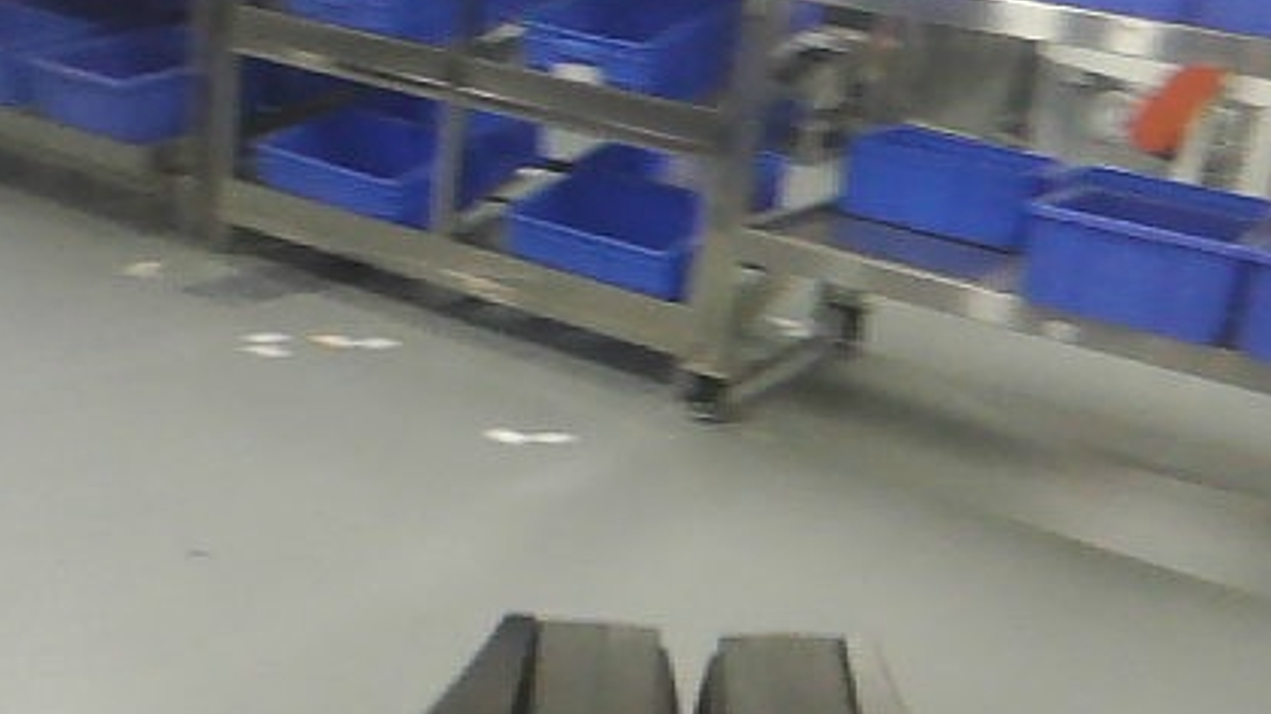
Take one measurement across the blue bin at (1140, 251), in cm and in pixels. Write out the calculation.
Real span ≈ 33.6 cm
Edges: (1029, 227), (1245, 275)
Span in the image = √((1245 − 1029)² + (275 − 227)²) = 221 px
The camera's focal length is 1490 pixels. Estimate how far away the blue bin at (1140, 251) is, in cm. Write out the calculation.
Depth = focal length × real span / span in the image = 1490 × 33.6 / 221 = 226.5 cm
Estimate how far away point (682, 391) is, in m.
2.64
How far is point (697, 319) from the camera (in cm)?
260.6
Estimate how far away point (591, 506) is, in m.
2.33
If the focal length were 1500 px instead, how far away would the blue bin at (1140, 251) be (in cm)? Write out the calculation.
Depth = focal length × real span / span in the image = 1500 × 33.6 / 221 = 228.1 cm
